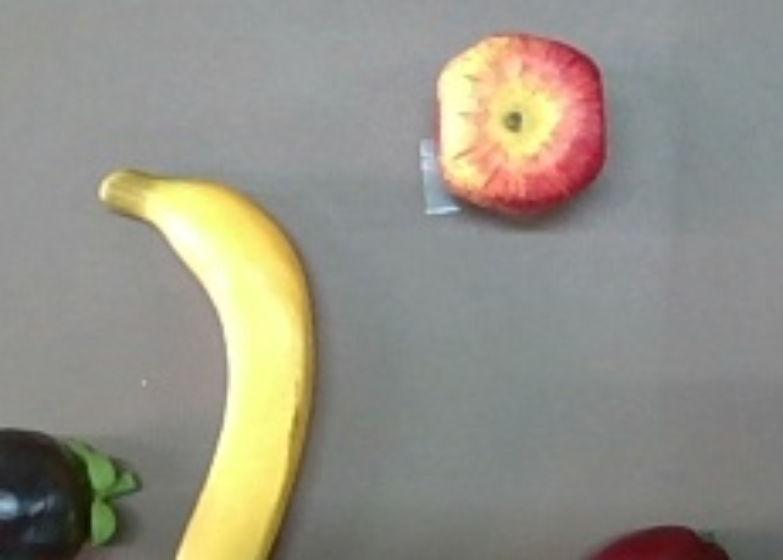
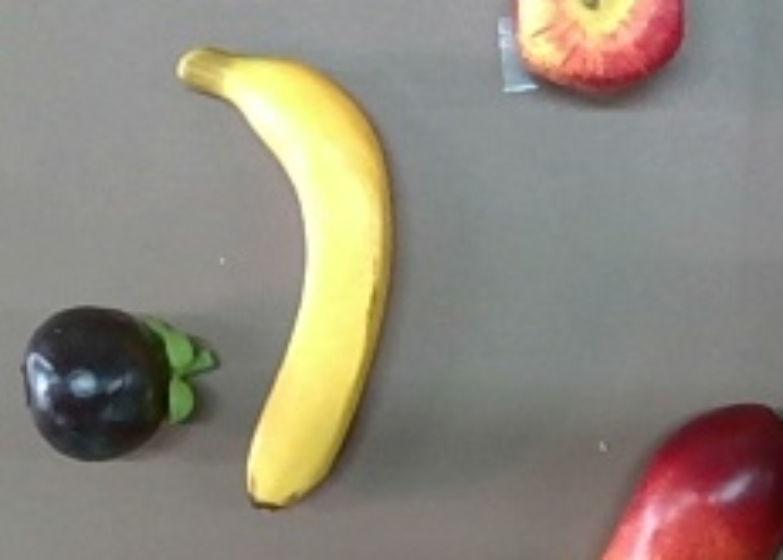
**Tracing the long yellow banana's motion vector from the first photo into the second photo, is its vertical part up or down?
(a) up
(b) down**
a

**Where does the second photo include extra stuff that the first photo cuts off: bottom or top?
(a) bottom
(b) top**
a

